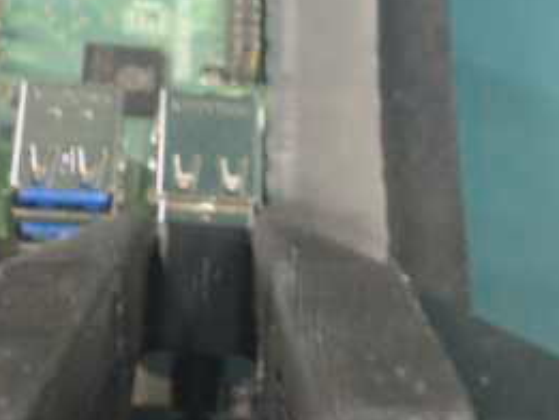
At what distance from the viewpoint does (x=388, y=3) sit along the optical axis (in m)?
0.222

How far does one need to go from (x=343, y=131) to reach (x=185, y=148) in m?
0.031

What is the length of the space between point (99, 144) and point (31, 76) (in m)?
0.029

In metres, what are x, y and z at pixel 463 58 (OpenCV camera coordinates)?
(0.037, -0.031, 0.287)

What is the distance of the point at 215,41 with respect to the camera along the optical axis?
206 millimetres

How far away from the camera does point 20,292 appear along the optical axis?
124mm

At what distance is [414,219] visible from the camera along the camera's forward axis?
0.199 metres

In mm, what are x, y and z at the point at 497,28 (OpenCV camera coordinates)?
(45, -38, 293)

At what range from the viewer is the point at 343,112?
201 mm

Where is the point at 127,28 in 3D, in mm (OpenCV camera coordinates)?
(-22, -27, 206)

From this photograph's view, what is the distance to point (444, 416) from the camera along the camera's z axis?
0.321ft

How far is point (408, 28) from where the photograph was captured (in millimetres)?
220

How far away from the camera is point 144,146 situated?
0.637 ft

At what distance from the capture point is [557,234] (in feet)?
0.867
